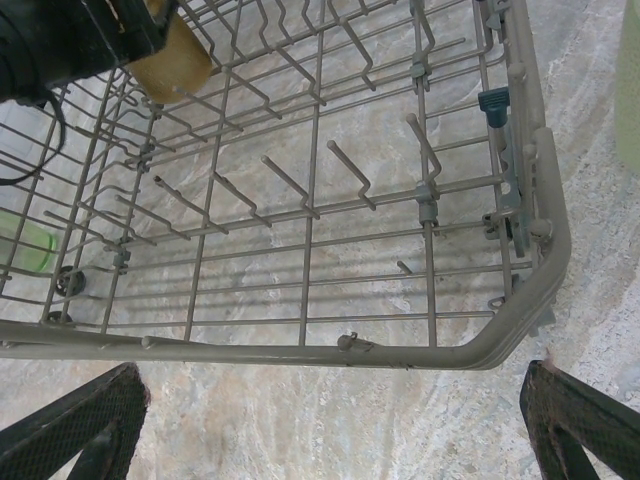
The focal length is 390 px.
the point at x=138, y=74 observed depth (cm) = 36
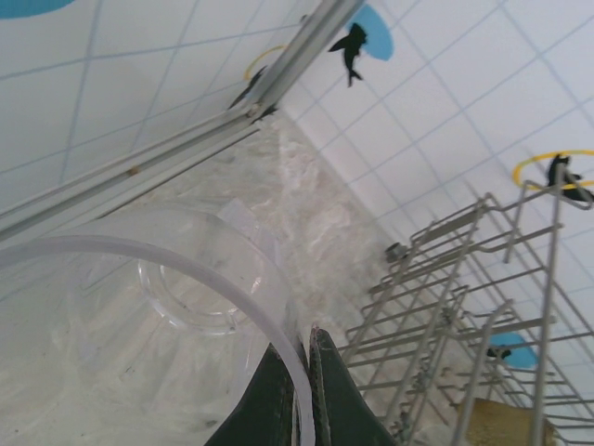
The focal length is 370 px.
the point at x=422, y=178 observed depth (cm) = 53
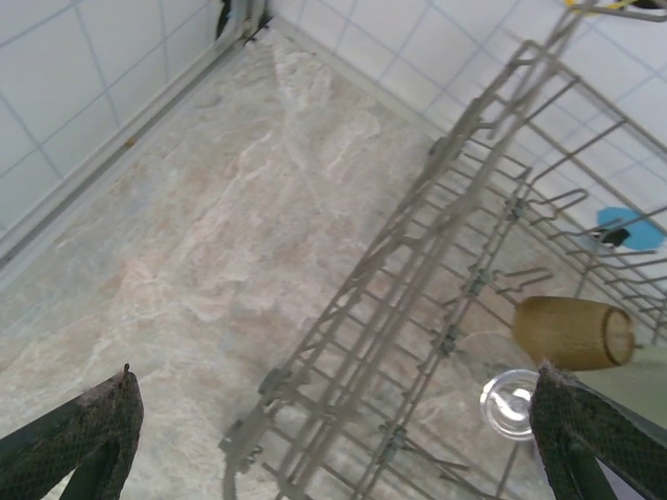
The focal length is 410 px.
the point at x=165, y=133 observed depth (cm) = 43
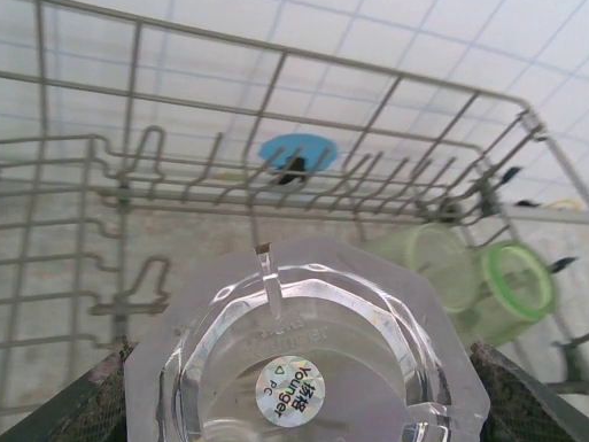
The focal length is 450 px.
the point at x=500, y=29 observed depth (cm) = 41
